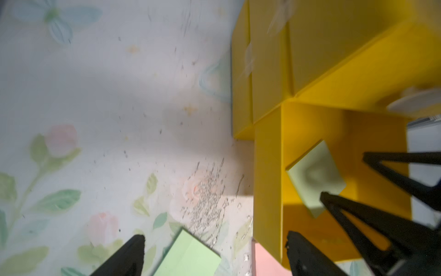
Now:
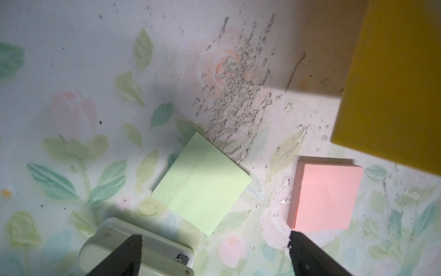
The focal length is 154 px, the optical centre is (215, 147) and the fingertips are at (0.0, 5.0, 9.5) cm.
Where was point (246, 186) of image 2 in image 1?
[218, 265]
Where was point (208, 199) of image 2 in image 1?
out of view
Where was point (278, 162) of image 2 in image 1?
[238, 243]
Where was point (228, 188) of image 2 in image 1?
[205, 269]
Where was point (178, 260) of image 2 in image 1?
out of view
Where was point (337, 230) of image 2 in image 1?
out of view
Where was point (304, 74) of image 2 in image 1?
[245, 186]
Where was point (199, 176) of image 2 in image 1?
[185, 262]
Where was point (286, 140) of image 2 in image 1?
[241, 227]
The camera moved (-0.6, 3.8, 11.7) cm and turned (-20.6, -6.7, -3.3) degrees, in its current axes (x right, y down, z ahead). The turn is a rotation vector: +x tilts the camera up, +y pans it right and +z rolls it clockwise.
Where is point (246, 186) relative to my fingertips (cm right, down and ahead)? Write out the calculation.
Match in image 1: (218, 265)
Lens distortion: small, but non-square pixels can throw off triangulation
Estimated depth ≈ 16.8 cm
Right of the camera ≈ 3.3 cm
Down from the camera ≈ 4.0 cm
From the fingertips = (right, down, depth) - fingertips = (3.3, 4.0, 16.8) - (0.0, 5.0, 9.5) = (3.3, -1.0, 7.3) cm
Between the fingers? no
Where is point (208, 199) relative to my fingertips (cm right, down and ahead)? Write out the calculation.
Match in image 1: out of view, so can't triangulate
Estimated depth ≈ 16.4 cm
Right of the camera ≈ -0.8 cm
Down from the camera ≈ 5.2 cm
From the fingertips = (right, down, depth) - fingertips = (-0.8, 5.2, 16.4) - (0.0, 5.0, 9.5) = (-0.8, 0.2, 6.9) cm
Between the fingers? no
